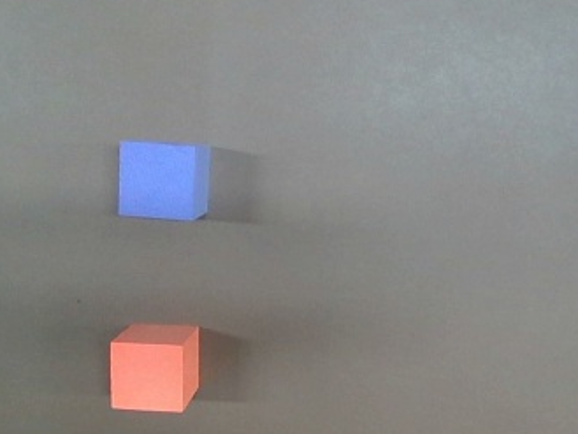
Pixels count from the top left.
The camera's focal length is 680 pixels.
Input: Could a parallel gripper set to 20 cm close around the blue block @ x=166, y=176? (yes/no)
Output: yes
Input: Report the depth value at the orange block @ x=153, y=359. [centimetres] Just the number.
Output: 57.6
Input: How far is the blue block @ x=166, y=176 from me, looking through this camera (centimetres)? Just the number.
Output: 54.6
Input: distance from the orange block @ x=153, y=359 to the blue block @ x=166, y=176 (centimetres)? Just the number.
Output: 15.5
